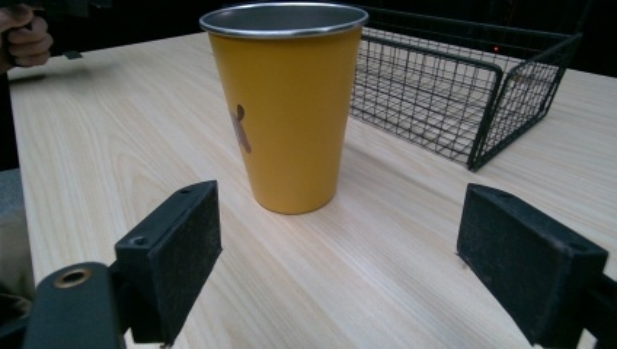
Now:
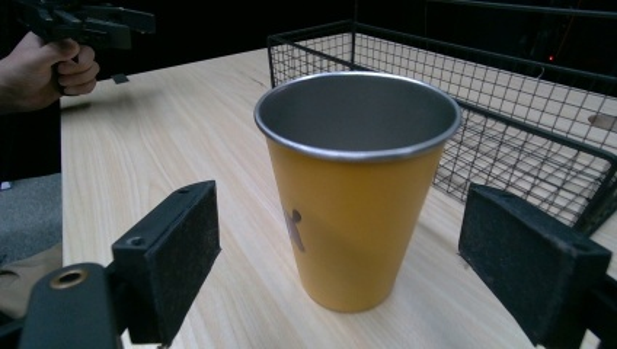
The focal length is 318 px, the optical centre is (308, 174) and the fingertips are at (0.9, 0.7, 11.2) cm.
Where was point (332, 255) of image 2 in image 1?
[275, 147]
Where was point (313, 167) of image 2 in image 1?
[250, 52]
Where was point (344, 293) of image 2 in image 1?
[291, 191]
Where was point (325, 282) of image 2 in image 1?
[272, 182]
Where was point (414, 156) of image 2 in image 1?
[331, 33]
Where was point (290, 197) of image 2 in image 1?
[233, 92]
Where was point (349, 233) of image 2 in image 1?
[287, 119]
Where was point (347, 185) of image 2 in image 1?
[279, 65]
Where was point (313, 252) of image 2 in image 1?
[258, 148]
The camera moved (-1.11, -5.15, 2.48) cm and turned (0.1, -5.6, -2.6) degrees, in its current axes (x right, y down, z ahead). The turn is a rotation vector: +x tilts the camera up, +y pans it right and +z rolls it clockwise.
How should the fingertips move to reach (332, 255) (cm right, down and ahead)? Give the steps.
Same point in image 1: (275, 147)
Lens distortion: small
Without the rotation = (275, 147) rotated by (-0.1, 5.6, 2.6) degrees = (307, 147)
Parallax in y = 147 − 255 = -108 px
Pixels from centre = 147 − 174 = -27 px
Depth = (focal length × move down − pixels from centre × move ahead) / parallax = (318 × (-5.15) − (-27) × 2.48) / (-108) = (-1637.7 − (-66.96)) / (-108) = -1570.74 / (-108) = 14.5 cm
Right of the camera = (x − centre x) × depth / focal length = (332 − 308) × 14.5 / 318 = 1.1 cm
Down from the camera = (y − centre y) × depth / focal length = (255 − 174) × 14.5 / 318 = 3.7 cm
Offset = (right, down, depth) − fingertips = (1.1, 3.7, 14.5) − (0.9, 0.7, 11.2) = (0.2, 3.0, 3.3) cm
Between the fingers? no
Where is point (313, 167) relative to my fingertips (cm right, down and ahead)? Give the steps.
Same point in image 1: (250, 52)
Lens distortion: small
Without the rotation = (250, 52) rotated by (-0.1, 5.6, 2.6) degrees = (287, 52)
Parallax in y = 52 − 167 = -115 px
Pixels from centre = 52 − 174 = -122 px
Depth = (focal length × move down − pixels from centre × move ahead) / parallax = (318 × (-5.15) − (-122) × 2.48) / (-115) = (-1637.7 − (-302.56)) / (-115) = -1335.14 / (-115) = 11.6 cm
Right of the camera = (x − centre x) × depth / focal length = (313 − 308) × 11.6 / 318 = 0.2 cm
Down from the camera = (y − centre y) × depth / focal length = (167 − 174) × 11.6 / 318 = -0.3 cm
Offset = (right, down, depth) − fingertips = (0.2, -0.3, 11.6) − (0.9, 0.7, 11.2) = (-0.7, -1.0, 0.4) cm
Between the fingers? maybe
